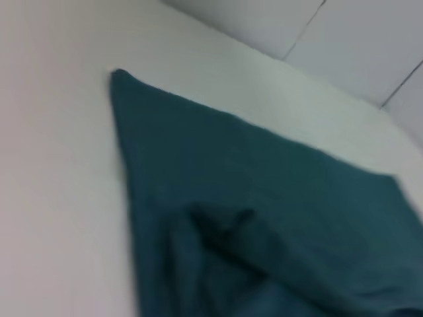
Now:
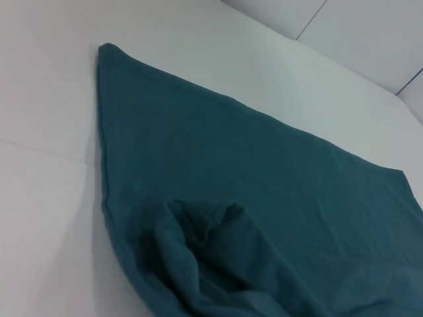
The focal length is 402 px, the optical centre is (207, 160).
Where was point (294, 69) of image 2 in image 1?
[284, 86]
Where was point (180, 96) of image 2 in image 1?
[186, 114]
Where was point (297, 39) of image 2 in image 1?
[283, 59]
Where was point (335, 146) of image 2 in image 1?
[329, 154]
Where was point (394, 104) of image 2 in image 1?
[379, 115]
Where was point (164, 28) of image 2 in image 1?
[164, 55]
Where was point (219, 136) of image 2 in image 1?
[225, 148]
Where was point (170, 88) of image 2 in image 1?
[177, 107]
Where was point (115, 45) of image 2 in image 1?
[125, 71]
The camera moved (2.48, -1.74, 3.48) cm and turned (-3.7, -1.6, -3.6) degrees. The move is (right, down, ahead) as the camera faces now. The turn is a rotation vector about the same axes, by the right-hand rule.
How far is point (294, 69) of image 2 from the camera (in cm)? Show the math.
In image 1: (284, 86)
Lens distortion: small
Corrected for the turn = (284, 86) rotated by (3.7, 1.6, 3.6) degrees = (302, 64)
Shift in x = 302 - 294 = 8 px, too small to triangulate
Estimated depth ≈ 77.8 cm
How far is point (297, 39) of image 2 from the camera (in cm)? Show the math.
In image 1: (283, 59)
Lens distortion: small
Corrected for the turn = (283, 59) rotated by (3.7, 1.6, 3.6) degrees = (303, 36)
Shift in x = 303 - 297 = 6 px, too small to triangulate
Estimated depth ≈ 91.7 cm
